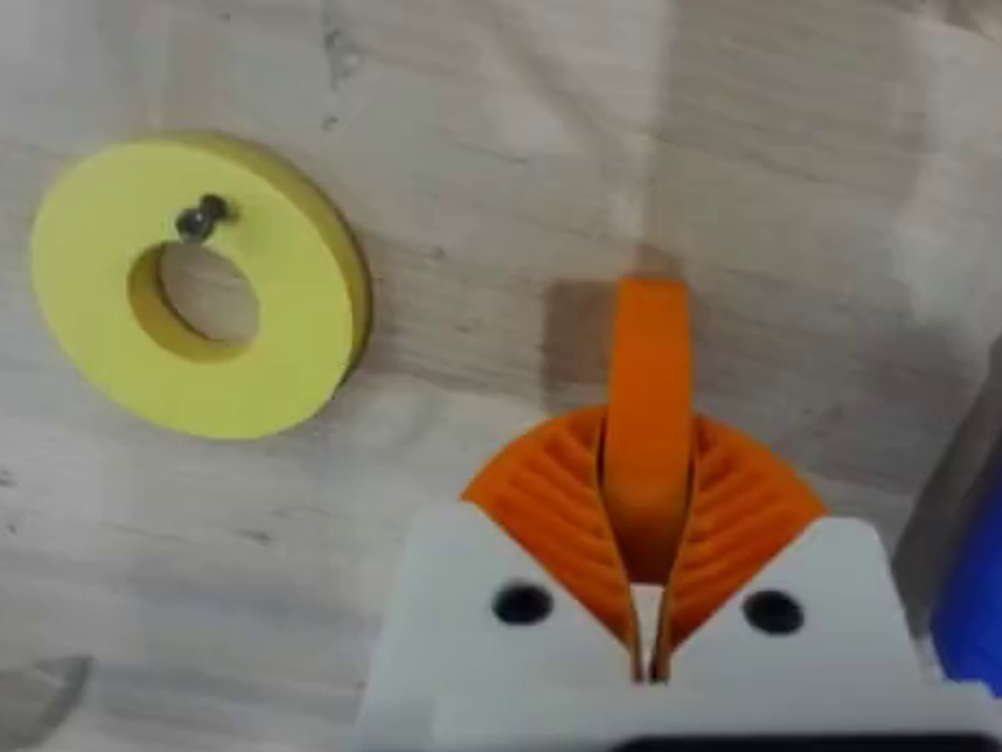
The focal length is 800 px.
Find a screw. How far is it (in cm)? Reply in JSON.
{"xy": [201, 218], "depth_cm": 20.1}
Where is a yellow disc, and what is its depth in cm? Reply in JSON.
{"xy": [214, 390], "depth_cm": 23.8}
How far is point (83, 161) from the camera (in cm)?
20.7
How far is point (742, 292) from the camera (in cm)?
23.9
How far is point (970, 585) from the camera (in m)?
0.249
